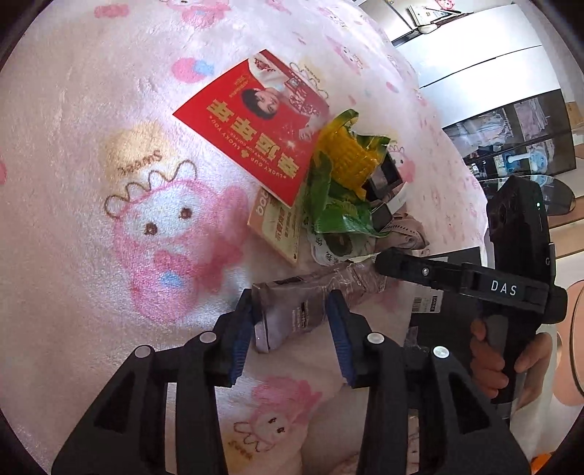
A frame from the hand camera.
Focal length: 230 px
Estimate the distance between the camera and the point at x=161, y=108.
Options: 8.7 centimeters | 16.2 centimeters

8.7 centimeters

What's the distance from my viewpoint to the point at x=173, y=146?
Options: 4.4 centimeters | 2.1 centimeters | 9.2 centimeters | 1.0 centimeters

9.2 centimeters

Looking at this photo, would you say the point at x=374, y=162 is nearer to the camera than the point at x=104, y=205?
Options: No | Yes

No

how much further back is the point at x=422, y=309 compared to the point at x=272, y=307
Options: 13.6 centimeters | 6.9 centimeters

13.6 centimeters

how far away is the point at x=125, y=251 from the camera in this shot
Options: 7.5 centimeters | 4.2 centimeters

7.5 centimeters

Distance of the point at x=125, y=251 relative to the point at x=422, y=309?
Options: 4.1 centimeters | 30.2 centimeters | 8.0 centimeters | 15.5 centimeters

30.2 centimeters

